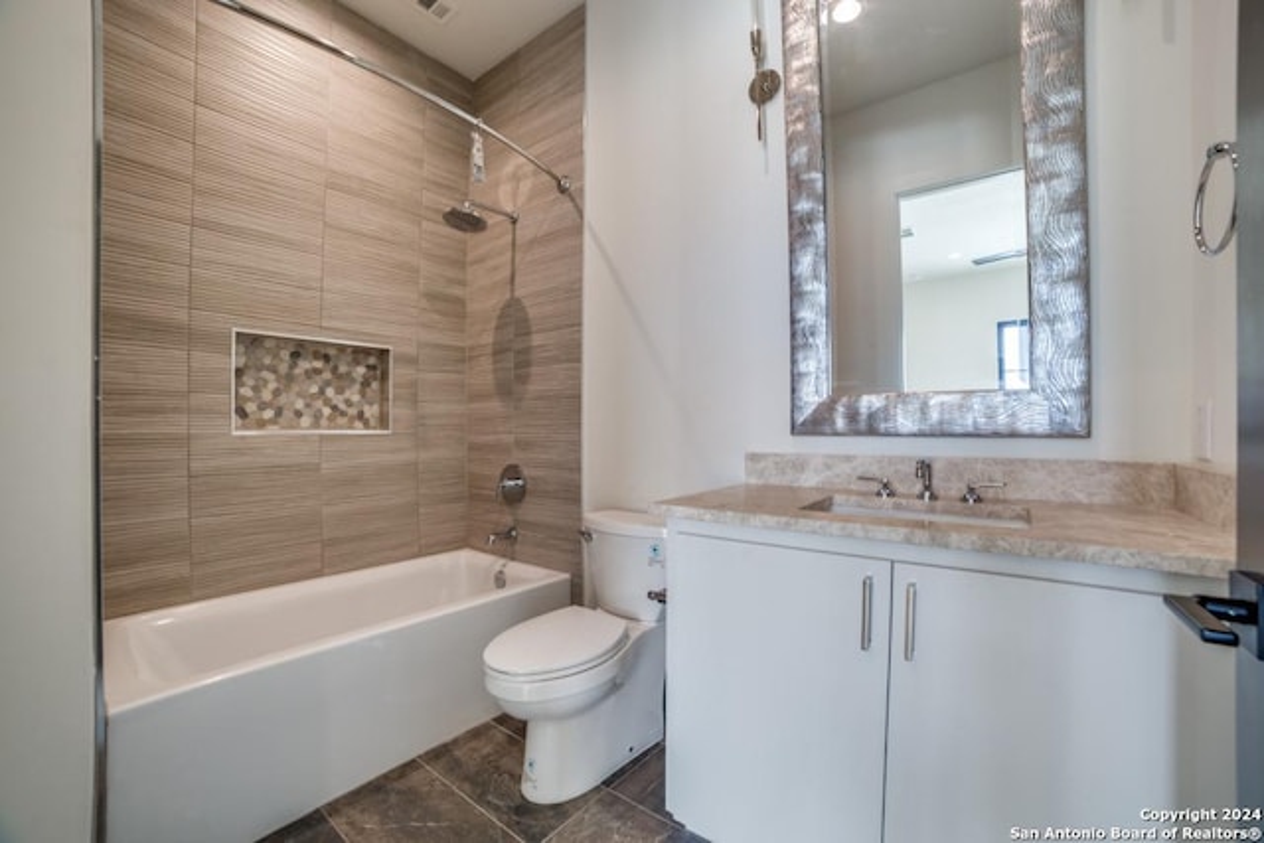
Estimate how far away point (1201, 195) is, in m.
0.830
